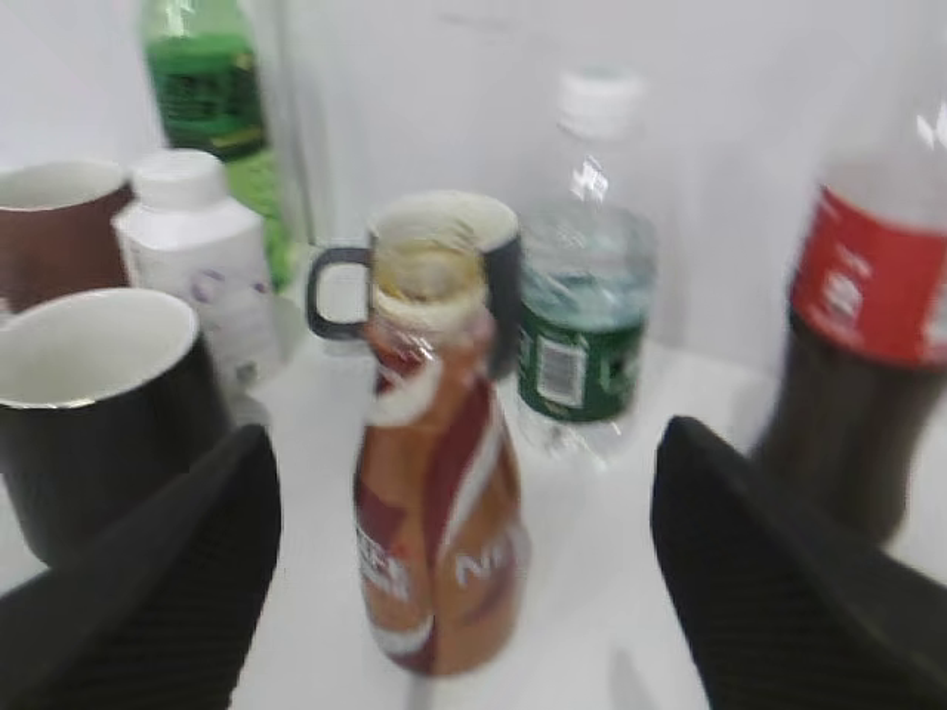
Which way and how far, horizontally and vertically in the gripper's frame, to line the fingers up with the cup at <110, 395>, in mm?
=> left: 119, then down: 49
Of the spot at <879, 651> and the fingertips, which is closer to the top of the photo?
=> the fingertips
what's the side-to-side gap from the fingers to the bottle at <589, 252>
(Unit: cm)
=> right: 5.2
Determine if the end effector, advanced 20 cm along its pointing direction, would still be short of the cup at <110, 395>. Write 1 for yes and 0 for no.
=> 0
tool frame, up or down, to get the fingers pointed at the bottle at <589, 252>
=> down
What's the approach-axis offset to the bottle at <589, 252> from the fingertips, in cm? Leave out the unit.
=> 18.0
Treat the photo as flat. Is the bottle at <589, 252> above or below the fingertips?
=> above
